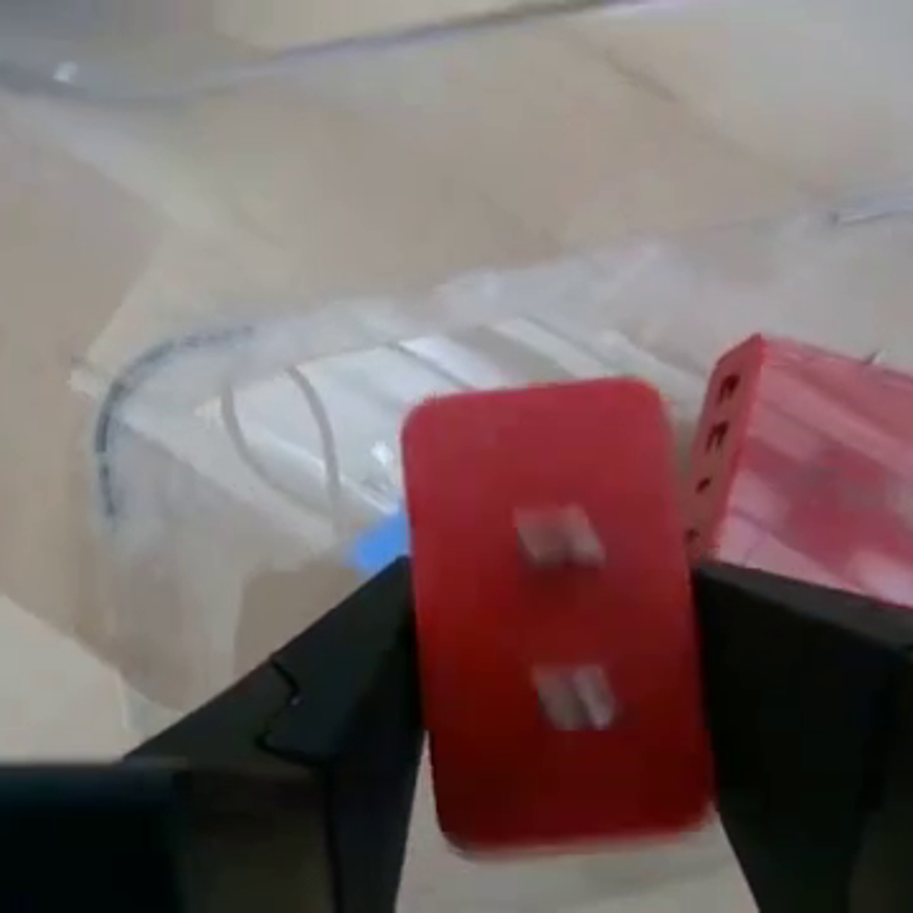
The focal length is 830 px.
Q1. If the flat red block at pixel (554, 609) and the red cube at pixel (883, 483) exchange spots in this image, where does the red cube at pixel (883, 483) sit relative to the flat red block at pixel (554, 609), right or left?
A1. left

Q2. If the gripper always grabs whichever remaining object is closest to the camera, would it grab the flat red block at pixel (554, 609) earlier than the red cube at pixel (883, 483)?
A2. yes

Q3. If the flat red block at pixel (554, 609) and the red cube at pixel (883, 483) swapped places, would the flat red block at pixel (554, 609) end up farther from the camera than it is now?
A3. yes

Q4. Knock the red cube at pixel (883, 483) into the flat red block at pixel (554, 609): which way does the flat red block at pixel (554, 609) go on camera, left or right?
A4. left

